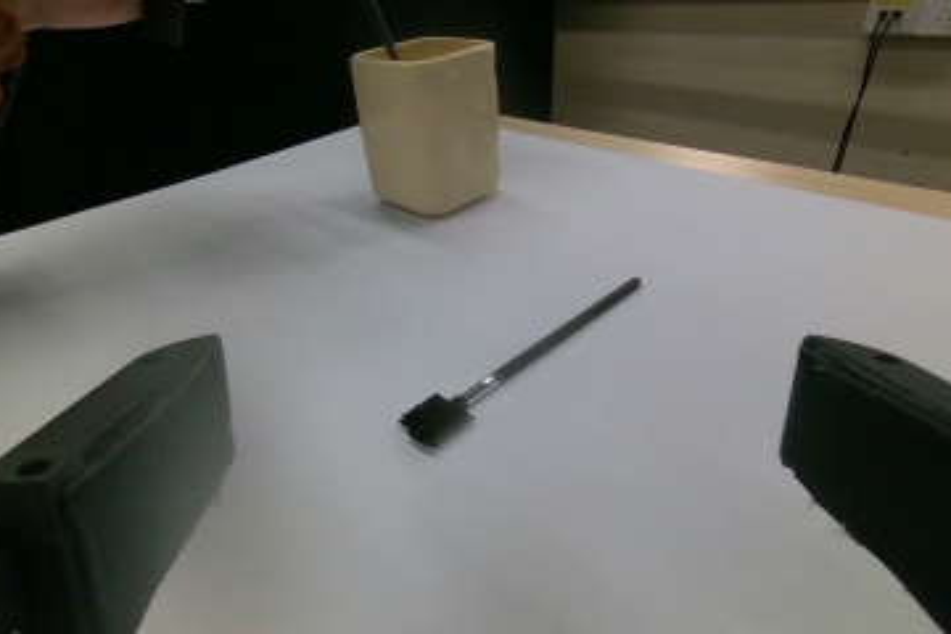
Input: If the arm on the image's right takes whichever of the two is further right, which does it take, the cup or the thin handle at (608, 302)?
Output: The thin handle
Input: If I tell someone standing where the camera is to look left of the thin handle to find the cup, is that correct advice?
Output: Yes
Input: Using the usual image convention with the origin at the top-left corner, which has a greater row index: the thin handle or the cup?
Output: The thin handle
